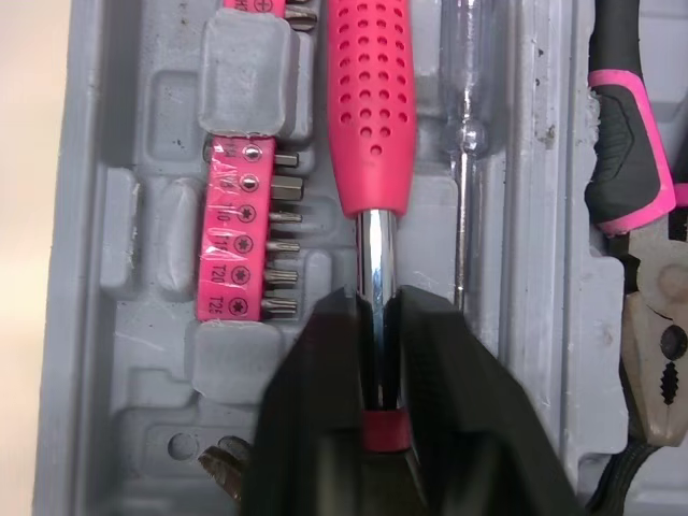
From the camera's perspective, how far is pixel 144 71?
116mm

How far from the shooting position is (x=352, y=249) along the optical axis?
11.4 centimetres

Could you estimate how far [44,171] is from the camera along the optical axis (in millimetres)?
120

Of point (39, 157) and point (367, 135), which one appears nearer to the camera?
point (367, 135)

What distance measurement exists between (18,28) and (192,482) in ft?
0.453

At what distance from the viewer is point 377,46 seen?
0.100 meters

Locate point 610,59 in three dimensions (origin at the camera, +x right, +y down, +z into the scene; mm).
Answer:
(72, -55, 114)

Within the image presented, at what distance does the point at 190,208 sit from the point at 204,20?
57 mm

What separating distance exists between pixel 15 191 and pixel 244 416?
0.091m

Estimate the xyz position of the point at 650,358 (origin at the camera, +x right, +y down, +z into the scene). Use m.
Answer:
(0.083, 0.026, 0.113)

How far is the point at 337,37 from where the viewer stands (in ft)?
0.341

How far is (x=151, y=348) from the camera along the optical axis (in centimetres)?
11.0

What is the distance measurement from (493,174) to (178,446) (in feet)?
0.364

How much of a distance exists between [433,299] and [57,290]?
9.0 centimetres

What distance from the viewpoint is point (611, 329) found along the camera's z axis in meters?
0.112

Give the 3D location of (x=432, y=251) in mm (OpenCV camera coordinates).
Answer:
(23, -3, 111)

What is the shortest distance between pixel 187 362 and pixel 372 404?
0.161 ft

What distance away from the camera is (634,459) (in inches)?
4.57

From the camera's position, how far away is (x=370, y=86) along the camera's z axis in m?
0.099
